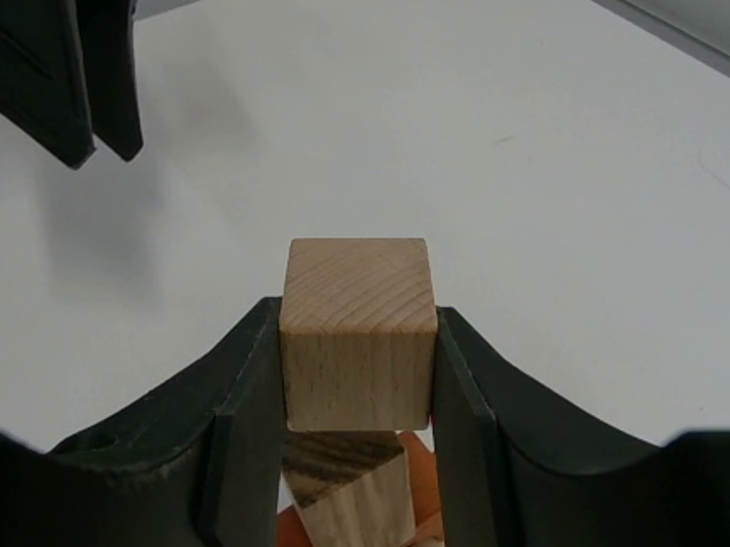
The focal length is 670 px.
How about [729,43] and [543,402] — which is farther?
[729,43]

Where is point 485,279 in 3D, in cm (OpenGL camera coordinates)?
(6.7, -0.3, -37.0)

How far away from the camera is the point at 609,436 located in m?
0.080

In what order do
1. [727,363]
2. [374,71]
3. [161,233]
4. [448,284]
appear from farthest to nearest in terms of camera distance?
[374,71], [161,233], [448,284], [727,363]

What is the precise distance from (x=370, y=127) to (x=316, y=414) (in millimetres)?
357

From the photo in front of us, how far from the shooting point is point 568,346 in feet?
1.105

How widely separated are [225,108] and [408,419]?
411 millimetres

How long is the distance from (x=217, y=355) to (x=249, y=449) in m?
0.022

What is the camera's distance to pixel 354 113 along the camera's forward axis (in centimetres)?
48.3

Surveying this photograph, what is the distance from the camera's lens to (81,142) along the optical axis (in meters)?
0.262

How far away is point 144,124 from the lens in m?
0.498

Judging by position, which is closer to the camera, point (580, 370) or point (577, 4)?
point (580, 370)

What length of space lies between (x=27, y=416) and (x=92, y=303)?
0.073 meters

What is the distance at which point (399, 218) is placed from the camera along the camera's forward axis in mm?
408

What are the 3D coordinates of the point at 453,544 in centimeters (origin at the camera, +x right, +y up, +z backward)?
(1.5, -4.6, -11.4)

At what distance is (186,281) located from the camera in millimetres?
388

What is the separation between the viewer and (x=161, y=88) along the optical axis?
0.529m

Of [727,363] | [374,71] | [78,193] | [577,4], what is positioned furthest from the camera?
[577,4]

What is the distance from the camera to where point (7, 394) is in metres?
0.348

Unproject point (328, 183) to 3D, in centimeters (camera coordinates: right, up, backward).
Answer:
(-2.4, 6.0, -43.4)

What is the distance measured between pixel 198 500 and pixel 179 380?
0.110 ft

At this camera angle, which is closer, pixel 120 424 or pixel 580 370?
pixel 120 424

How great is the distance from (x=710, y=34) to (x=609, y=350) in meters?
0.381
